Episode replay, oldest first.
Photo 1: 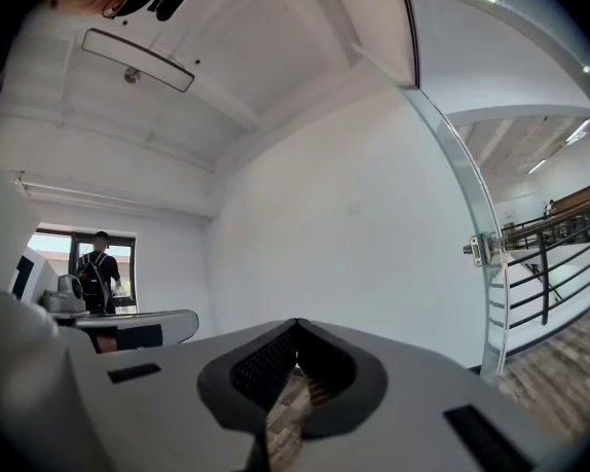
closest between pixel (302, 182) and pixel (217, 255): pixel (302, 182)
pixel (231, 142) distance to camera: 2.39 meters
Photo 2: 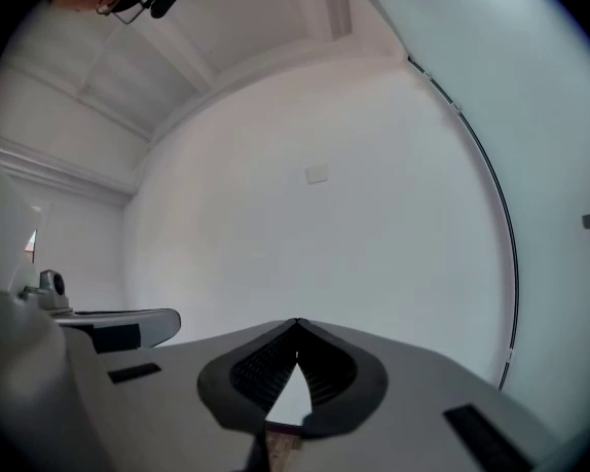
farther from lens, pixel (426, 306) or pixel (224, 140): pixel (224, 140)
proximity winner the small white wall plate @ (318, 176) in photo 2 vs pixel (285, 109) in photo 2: the small white wall plate @ (318, 176) in photo 2
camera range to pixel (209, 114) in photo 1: 1.79 meters
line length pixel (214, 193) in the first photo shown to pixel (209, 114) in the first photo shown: 1.22 meters
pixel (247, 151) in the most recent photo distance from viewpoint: 0.84 meters
